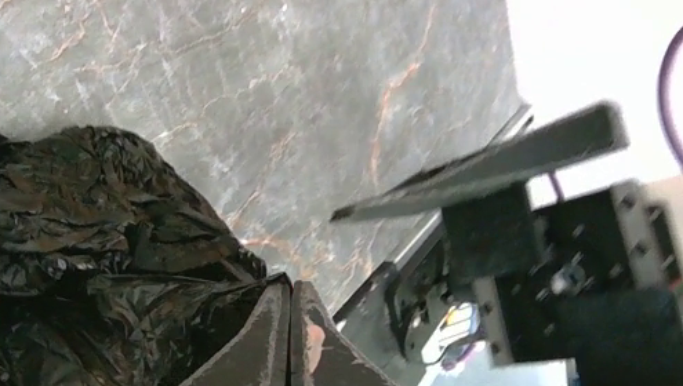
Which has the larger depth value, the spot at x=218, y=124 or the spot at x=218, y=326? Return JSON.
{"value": "spot at x=218, y=124"}
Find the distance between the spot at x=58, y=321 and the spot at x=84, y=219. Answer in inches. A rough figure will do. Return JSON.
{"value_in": 1}
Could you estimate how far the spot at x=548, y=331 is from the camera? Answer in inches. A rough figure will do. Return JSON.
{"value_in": 11}
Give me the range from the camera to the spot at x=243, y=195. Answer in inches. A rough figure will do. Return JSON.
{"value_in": 13}
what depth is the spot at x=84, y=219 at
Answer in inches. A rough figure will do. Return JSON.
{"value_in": 7}
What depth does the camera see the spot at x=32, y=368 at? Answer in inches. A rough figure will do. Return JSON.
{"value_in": 6}
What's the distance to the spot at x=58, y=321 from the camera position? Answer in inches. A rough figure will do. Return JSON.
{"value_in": 6}
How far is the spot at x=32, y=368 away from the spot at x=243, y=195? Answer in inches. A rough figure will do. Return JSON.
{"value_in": 7}
